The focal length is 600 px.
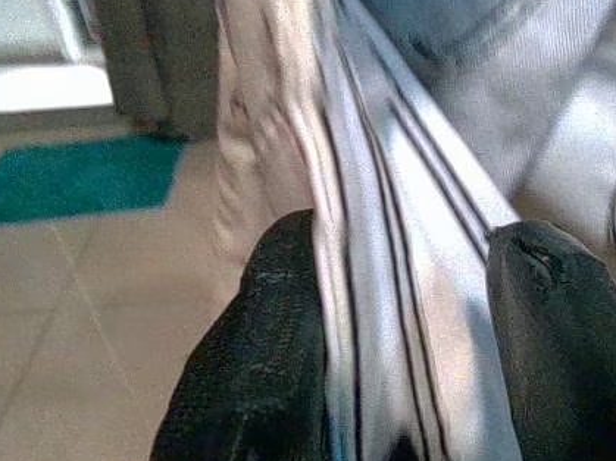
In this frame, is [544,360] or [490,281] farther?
[490,281]

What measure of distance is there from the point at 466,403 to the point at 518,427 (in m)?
0.01

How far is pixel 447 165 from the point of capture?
4.75 inches

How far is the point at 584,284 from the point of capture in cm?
7.2

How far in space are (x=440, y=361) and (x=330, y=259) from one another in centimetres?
2.9

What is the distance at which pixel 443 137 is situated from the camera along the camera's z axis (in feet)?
0.41

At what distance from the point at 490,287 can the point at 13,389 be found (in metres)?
1.12

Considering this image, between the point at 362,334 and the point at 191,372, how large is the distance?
26mm

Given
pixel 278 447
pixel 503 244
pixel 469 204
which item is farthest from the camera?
pixel 469 204

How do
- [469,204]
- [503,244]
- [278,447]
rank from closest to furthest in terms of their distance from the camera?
1. [278,447]
2. [503,244]
3. [469,204]

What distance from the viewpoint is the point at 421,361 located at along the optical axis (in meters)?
0.09

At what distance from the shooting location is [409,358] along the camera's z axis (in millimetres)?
92

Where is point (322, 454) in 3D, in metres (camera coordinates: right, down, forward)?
(0.002, 0.027, 0.075)

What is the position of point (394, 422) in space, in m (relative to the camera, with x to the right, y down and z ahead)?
(0.013, 0.028, 0.087)

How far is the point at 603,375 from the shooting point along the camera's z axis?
0.206 ft

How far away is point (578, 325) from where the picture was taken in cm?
6.8

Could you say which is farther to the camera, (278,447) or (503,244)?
(503,244)

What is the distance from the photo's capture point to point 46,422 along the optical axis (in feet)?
3.34

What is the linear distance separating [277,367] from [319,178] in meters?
0.03

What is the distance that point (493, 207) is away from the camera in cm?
12.1

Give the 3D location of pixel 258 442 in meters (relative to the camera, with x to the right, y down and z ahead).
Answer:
(-0.005, 0.021, 0.062)

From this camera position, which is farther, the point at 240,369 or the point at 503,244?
the point at 503,244

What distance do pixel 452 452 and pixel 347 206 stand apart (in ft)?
0.13
